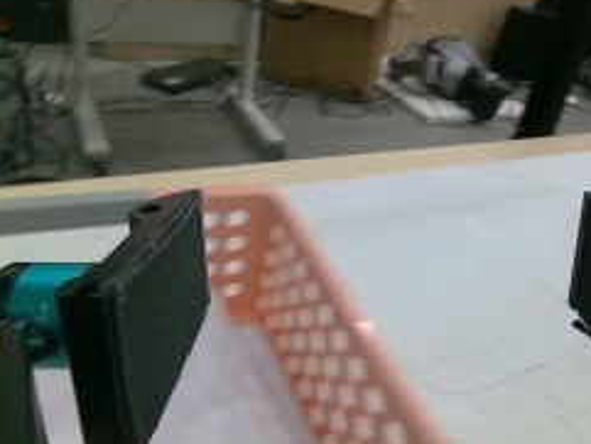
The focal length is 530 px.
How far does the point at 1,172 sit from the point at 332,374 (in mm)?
1516

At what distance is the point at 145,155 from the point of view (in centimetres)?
177.9

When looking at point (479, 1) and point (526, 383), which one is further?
point (479, 1)

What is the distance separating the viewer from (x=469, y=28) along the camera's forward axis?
3023mm

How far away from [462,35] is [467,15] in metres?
0.112

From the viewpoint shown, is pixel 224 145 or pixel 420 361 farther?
pixel 224 145

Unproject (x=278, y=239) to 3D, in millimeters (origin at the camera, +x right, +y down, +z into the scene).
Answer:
(-8, 9, 273)

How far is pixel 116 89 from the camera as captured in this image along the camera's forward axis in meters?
2.180

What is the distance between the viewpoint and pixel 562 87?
1.375 metres

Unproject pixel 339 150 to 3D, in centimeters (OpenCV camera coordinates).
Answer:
(17.0, -26.8, 199.2)

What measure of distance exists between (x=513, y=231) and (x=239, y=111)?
1.744 m

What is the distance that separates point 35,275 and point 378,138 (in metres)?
2.126

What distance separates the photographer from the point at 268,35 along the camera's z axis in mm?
2409

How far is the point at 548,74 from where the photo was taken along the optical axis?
137.4 cm

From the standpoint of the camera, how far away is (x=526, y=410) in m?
0.286

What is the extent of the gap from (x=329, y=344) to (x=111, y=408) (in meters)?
0.165

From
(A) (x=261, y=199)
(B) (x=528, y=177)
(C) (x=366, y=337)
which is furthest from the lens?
(B) (x=528, y=177)

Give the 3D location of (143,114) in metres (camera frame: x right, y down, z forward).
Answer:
(-0.566, -0.407, 2.036)

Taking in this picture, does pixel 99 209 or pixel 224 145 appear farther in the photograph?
pixel 224 145

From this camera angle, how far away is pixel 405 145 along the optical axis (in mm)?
2119

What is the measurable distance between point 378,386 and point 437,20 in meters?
3.074

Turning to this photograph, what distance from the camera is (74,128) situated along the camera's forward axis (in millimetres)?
1834

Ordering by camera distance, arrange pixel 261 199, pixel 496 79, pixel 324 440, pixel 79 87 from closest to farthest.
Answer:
pixel 324 440 → pixel 261 199 → pixel 79 87 → pixel 496 79
